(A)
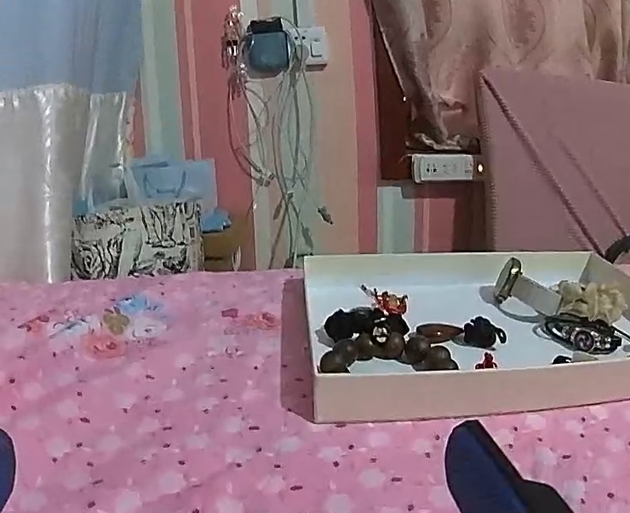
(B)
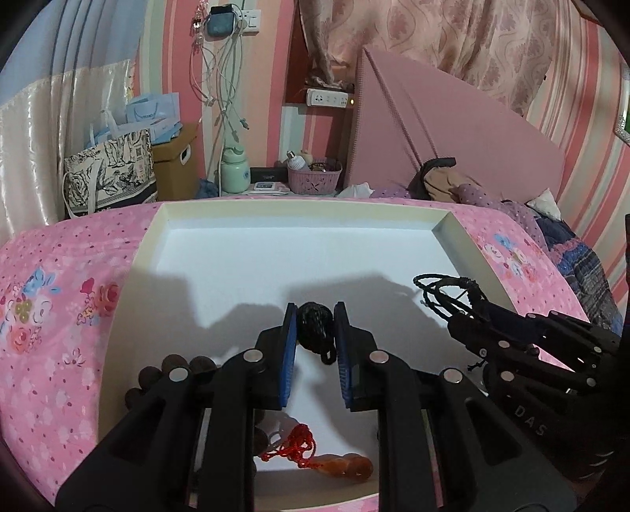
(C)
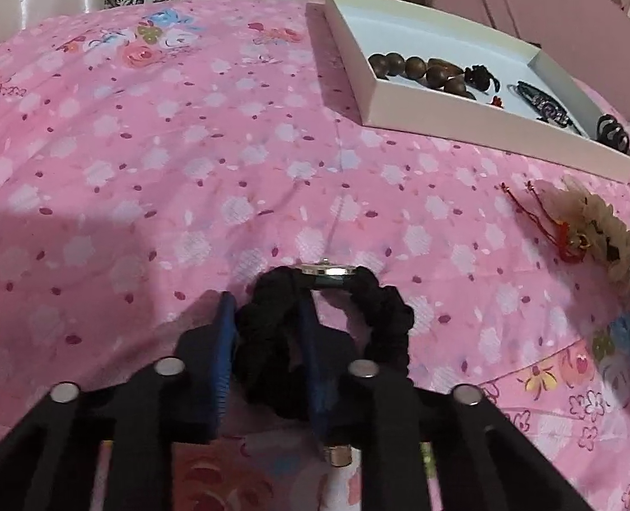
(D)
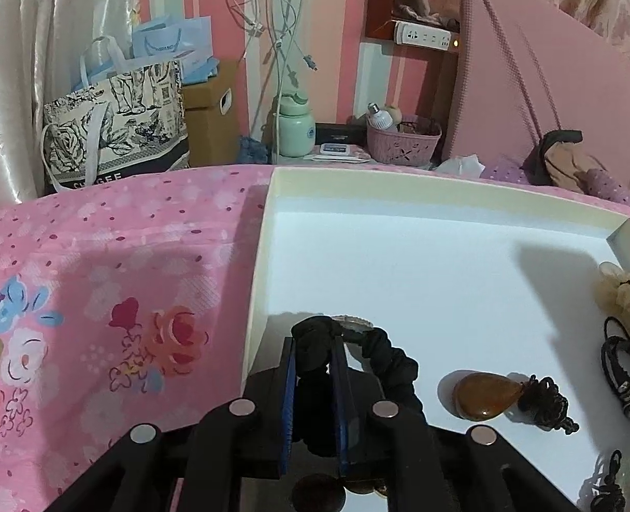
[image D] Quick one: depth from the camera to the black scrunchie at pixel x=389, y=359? 0.124 meters.
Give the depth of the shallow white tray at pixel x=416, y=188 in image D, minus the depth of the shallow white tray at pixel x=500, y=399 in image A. -0.124 meters.
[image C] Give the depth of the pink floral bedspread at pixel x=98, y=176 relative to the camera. 0.142 meters.
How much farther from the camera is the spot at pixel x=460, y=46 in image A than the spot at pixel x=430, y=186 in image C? 0.950 meters.
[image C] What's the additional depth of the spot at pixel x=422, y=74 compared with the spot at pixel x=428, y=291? 0.103 meters.
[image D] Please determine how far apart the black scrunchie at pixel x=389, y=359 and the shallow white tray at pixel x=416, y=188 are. 0.112 meters.
